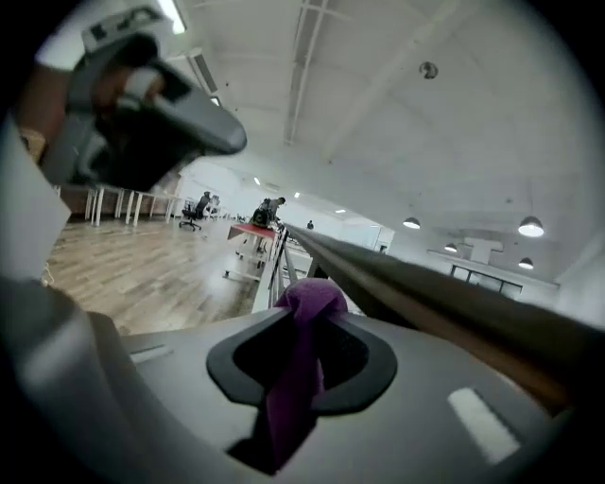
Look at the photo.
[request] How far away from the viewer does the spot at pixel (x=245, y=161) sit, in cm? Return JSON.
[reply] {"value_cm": 408.3}
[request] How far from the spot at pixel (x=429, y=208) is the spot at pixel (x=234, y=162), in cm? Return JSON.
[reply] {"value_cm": 720.7}
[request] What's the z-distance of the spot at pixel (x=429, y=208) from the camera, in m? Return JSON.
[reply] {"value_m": 4.375}
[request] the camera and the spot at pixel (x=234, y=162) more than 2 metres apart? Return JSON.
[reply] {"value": true}
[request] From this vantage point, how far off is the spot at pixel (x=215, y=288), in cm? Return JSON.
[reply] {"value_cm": 151.1}
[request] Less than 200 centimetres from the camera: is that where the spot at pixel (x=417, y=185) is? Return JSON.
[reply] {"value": false}
